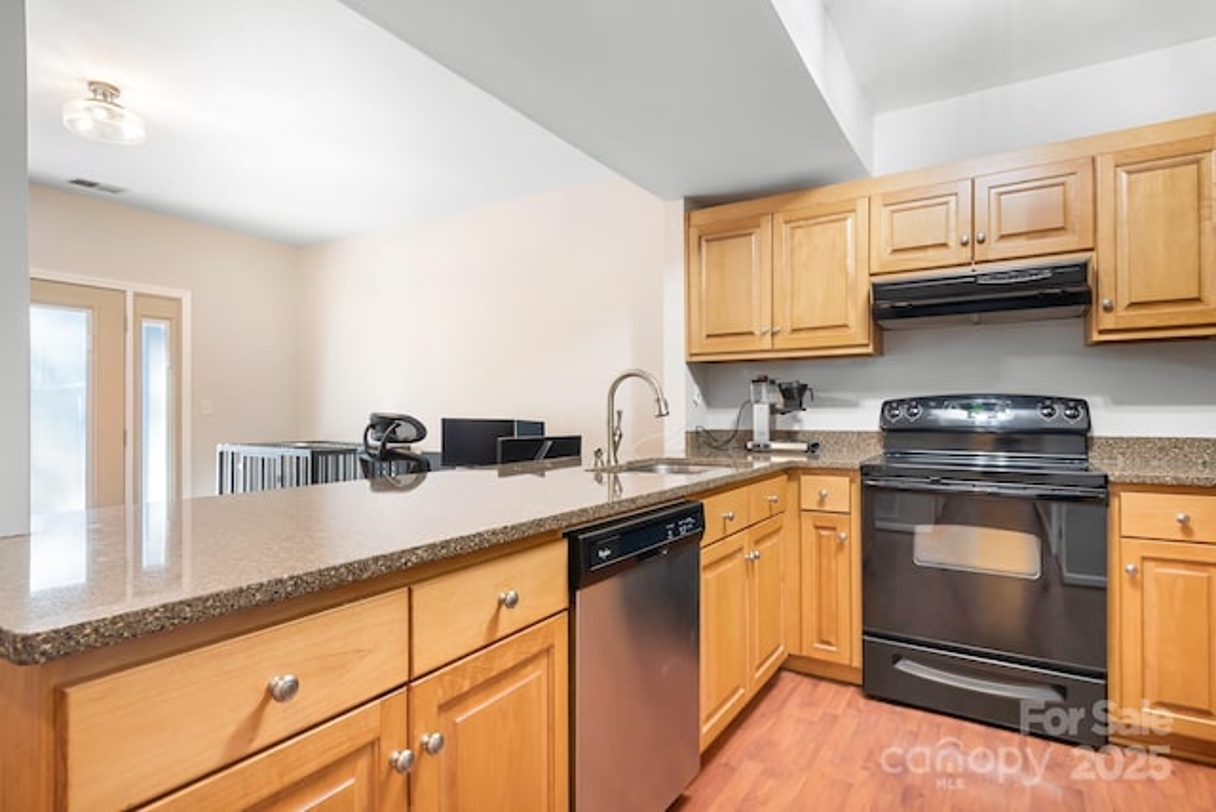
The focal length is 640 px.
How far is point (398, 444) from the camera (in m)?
2.236
